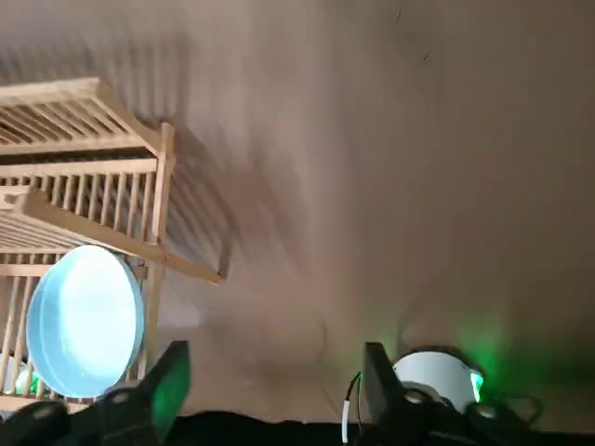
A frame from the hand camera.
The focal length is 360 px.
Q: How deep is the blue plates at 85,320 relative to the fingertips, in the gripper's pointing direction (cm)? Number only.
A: 32.0
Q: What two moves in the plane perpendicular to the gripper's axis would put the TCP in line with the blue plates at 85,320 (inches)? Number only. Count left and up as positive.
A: [11.2, -4.5]
